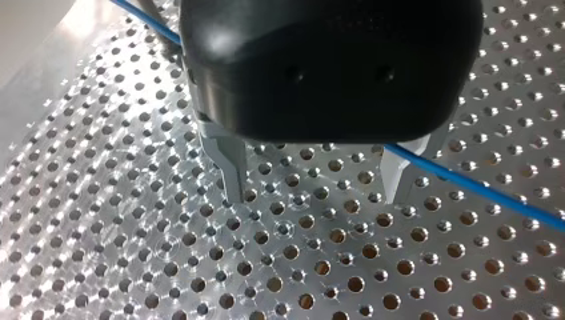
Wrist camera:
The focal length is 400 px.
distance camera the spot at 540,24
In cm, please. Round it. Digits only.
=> 27
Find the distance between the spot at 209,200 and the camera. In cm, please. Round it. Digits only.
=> 25
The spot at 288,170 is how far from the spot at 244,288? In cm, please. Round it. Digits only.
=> 8
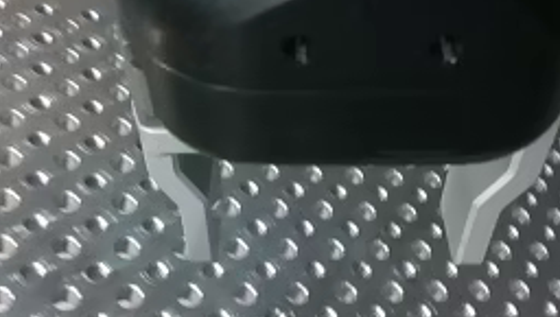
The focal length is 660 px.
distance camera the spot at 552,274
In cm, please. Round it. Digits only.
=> 29
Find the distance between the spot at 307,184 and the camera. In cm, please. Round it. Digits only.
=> 28
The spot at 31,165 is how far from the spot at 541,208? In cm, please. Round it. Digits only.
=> 23
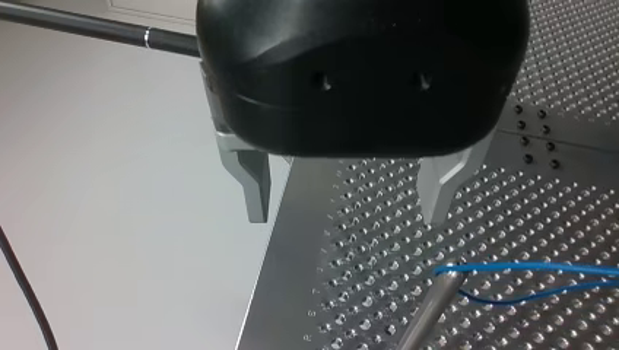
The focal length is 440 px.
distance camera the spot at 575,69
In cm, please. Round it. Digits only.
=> 64
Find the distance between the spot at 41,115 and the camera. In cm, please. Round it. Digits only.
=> 127
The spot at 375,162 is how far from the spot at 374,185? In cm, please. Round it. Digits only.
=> 3
